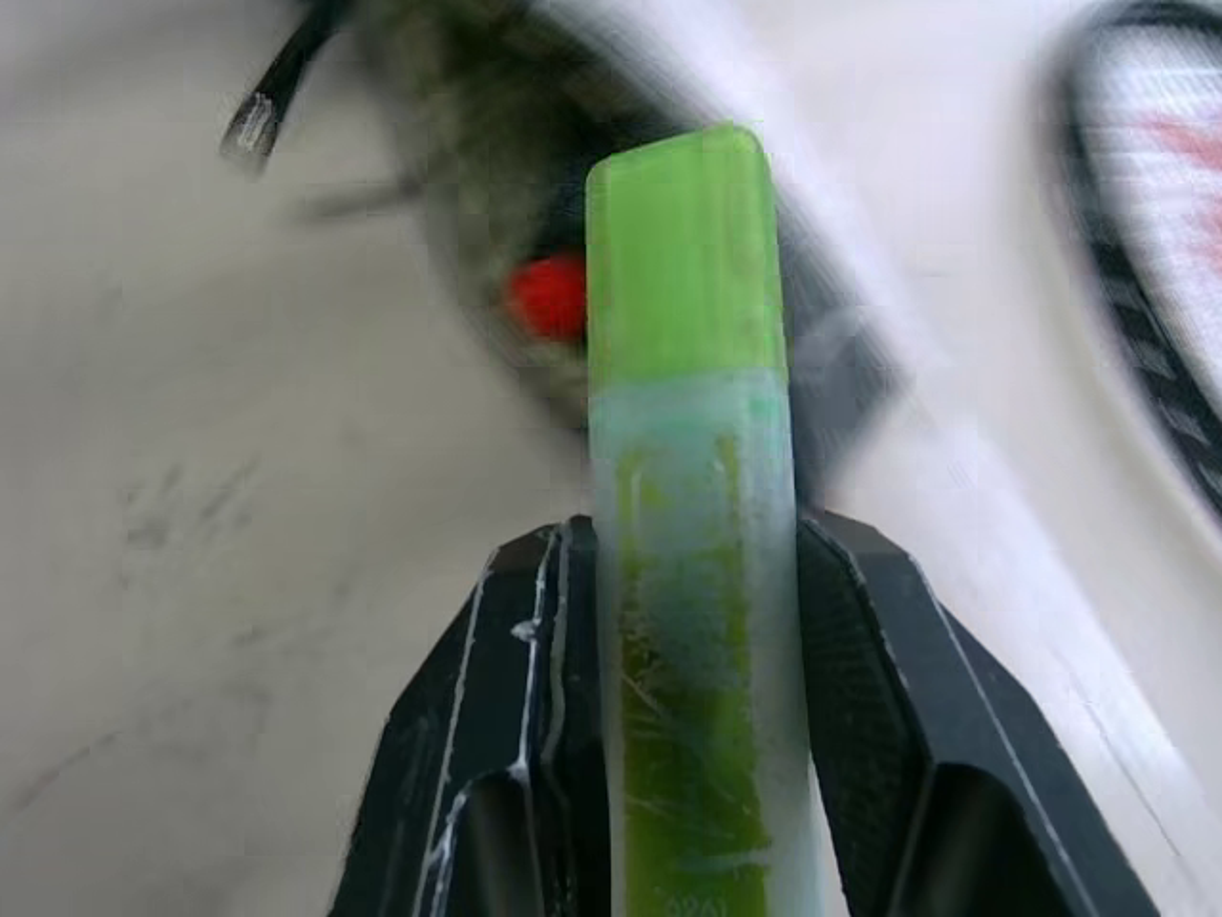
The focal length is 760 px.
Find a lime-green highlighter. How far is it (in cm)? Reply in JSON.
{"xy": [690, 400], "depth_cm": 8.8}
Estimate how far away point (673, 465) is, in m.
0.087
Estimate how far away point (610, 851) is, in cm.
7.0
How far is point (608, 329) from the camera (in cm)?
9.4
